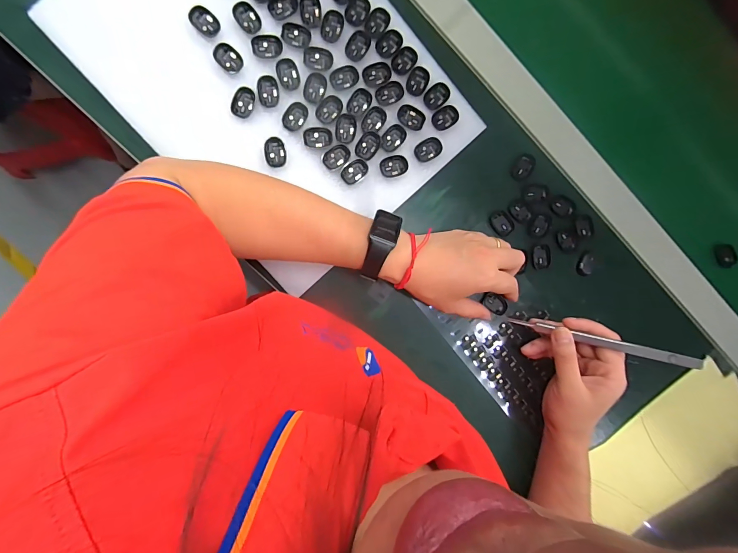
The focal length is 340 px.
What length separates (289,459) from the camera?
5.88 inches

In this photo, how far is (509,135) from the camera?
13.93 inches

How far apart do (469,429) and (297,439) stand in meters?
0.210

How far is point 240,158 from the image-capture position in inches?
12.87

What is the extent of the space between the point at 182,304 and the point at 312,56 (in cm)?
26.9

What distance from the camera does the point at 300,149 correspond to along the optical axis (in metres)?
0.332

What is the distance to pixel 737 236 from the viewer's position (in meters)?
0.777

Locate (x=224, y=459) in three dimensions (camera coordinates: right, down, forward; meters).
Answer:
(-0.056, 0.071, 0.134)

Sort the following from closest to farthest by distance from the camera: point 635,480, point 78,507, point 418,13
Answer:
point 78,507, point 418,13, point 635,480

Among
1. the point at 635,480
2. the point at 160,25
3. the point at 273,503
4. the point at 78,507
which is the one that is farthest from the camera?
the point at 635,480

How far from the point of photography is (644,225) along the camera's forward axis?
37.7cm

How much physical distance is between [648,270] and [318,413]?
0.412m

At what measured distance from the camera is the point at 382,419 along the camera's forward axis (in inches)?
7.32

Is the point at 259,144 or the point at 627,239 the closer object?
the point at 259,144

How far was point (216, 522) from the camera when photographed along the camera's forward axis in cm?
12.4

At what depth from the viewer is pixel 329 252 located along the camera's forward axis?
288 millimetres

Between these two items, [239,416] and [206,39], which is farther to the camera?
[206,39]

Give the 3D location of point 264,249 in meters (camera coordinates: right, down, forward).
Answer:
(-0.085, -0.022, 0.280)

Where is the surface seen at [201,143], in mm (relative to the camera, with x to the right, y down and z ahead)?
(-157, -125, 324)

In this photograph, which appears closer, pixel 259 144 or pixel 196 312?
pixel 196 312

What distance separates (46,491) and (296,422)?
0.287 ft

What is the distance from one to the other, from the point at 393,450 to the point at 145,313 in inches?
5.57

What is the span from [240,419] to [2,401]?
3.04 inches
